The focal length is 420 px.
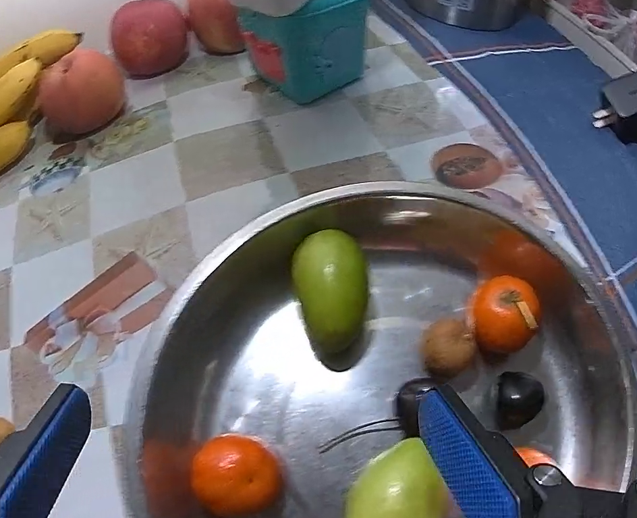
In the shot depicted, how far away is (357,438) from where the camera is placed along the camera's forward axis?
0.18 meters

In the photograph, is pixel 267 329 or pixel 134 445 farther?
pixel 267 329

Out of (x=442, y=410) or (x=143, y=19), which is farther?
(x=143, y=19)

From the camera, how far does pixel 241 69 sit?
1.064 ft

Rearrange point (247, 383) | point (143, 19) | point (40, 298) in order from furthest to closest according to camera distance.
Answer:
point (143, 19) > point (40, 298) > point (247, 383)

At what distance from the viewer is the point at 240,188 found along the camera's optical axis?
0.25 m

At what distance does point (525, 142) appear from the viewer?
0.885 ft

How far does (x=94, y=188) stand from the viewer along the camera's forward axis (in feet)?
0.84

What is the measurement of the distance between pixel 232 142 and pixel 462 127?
164mm

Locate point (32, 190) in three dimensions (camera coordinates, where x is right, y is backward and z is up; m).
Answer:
(-0.217, -0.260, 0.056)

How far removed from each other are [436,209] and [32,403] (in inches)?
9.66

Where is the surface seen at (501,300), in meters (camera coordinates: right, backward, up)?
(0.085, -0.177, -0.018)

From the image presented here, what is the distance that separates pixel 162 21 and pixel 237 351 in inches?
11.11

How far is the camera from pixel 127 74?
33.6 centimetres

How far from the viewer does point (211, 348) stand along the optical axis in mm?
188

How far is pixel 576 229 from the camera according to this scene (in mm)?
231

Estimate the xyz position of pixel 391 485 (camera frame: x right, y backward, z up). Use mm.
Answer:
(30, -136, -83)

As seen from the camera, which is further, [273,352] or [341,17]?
[341,17]

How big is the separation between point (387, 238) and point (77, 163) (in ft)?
0.77

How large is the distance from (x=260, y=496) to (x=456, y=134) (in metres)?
0.25

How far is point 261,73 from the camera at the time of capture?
0.976 feet

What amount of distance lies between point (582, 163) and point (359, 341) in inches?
8.75

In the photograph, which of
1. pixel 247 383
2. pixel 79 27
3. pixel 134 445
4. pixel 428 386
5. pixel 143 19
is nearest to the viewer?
pixel 134 445
